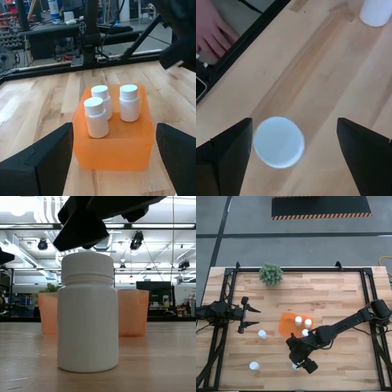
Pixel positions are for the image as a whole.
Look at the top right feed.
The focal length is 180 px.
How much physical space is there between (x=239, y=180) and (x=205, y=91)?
162mm

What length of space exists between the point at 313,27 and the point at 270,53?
0.237 ft

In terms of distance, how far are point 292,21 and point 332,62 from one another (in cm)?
8.8

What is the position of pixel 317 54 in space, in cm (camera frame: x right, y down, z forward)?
(3.1, -5.7, 23.7)

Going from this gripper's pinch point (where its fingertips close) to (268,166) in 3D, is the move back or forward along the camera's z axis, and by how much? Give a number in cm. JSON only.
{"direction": "forward", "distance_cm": 7.9}

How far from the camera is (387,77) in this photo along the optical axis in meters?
0.23

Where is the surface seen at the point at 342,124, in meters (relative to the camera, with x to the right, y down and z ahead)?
(0.027, 0.015, 0.099)

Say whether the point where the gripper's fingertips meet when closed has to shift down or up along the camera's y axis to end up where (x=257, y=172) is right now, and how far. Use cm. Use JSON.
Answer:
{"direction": "down", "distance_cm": 6.1}

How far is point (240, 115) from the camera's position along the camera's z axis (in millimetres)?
208

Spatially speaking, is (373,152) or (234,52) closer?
(373,152)

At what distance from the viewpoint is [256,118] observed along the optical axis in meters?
0.21

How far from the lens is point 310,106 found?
0.21m

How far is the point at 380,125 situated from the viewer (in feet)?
0.67

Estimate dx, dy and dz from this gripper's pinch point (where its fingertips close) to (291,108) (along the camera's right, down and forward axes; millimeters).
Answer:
(-6, -6, 103)

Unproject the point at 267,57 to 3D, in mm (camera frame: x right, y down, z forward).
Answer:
(-36, -54, 236)

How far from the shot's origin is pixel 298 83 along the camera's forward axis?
0.22 meters

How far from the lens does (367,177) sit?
7.8cm

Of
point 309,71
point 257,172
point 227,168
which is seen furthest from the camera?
point 309,71

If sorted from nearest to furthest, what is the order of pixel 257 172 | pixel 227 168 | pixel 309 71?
pixel 227 168, pixel 257 172, pixel 309 71

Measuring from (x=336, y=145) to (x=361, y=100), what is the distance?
62mm

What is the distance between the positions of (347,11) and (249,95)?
185 millimetres

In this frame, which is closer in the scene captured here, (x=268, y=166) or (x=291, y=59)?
(x=268, y=166)

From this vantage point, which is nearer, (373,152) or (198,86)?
(373,152)

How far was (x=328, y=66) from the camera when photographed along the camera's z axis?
230mm

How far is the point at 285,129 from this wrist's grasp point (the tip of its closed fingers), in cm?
3.5

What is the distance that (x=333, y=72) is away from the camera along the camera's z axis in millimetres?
228

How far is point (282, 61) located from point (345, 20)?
11.0 centimetres
